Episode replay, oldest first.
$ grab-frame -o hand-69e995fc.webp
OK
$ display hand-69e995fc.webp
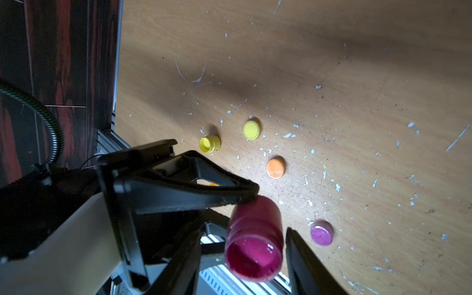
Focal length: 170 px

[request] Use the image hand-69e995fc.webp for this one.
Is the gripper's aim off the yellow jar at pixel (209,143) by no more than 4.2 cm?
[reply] No.
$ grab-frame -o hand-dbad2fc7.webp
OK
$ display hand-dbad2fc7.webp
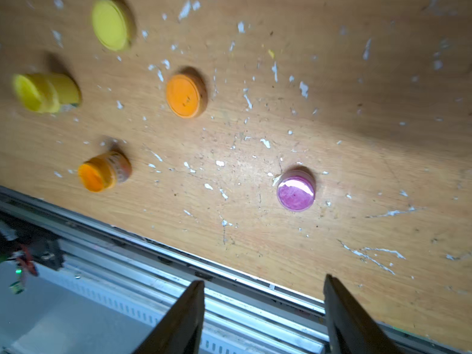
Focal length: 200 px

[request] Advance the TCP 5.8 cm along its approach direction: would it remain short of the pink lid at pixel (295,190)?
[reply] Yes.
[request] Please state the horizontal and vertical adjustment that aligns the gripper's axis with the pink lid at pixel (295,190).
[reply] Right: 3.0 cm and up: 0.1 cm.
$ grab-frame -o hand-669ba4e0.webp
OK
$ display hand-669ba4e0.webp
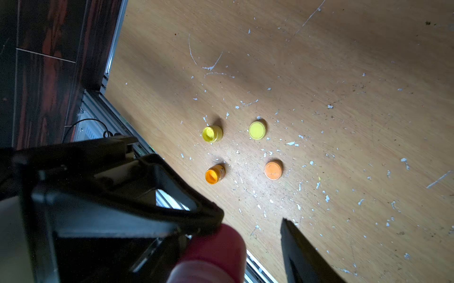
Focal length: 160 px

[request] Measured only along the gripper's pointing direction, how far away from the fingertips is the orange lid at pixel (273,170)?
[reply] 17.6 cm.
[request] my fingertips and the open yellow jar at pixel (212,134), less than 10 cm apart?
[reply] No.
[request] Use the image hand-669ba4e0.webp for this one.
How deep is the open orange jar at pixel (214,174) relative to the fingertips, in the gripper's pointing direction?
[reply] 19.8 cm.
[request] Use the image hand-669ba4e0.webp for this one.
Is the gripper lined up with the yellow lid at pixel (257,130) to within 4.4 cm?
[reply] No.
